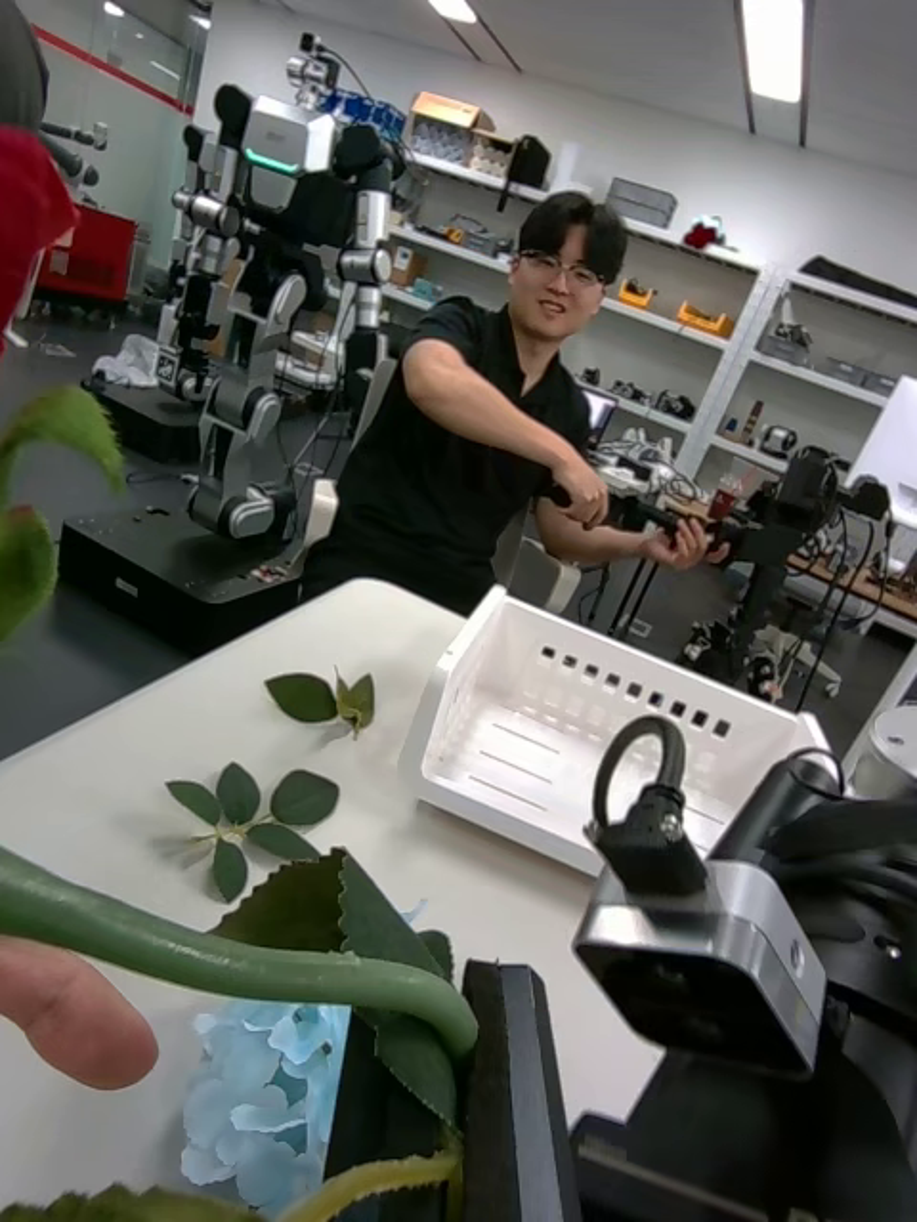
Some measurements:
How wide is the dark green leaf at (297, 799) where the fingers would close on it, in cm? Return JSON. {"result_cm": 4.6}
Which is nearer to us in this shot, the dark green leaf at (297, 799) or the white slotted box? Return JSON. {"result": "dark green leaf"}
